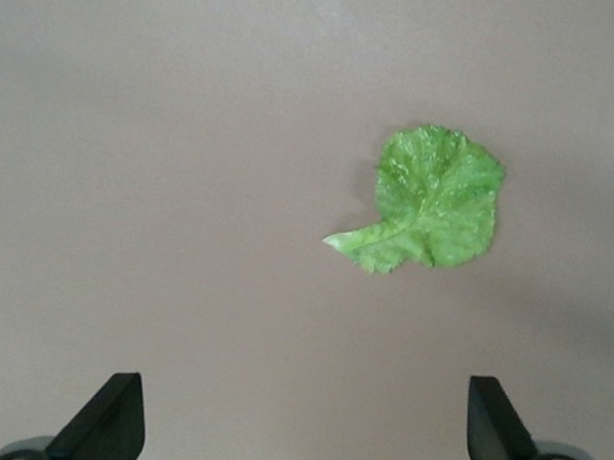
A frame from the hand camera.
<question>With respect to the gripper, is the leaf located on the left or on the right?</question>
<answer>Right.</answer>
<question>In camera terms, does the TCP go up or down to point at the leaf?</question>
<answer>Up.</answer>
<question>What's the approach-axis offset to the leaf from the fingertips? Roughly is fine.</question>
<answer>Roughly 33 cm.</answer>
